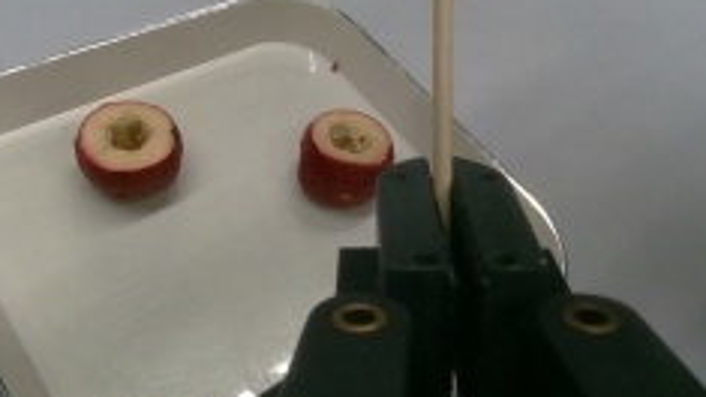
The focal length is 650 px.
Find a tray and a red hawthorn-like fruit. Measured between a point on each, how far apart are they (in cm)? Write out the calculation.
Tray: at (136, 305), depth ≈ 17.4 cm
Red hawthorn-like fruit: at (127, 145), depth ≈ 19.3 cm
Gap in the image plane ≈ 4.5 cm
Depth gap = 19.3 − 17.4 = 1.9 cm
Straight-line distance = √(gap in the image plane² + depth gap²) = √(4.5² + 1.9²) = 4.9 cm
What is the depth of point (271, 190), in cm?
20.7
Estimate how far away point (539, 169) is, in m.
0.24
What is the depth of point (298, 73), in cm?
24.2
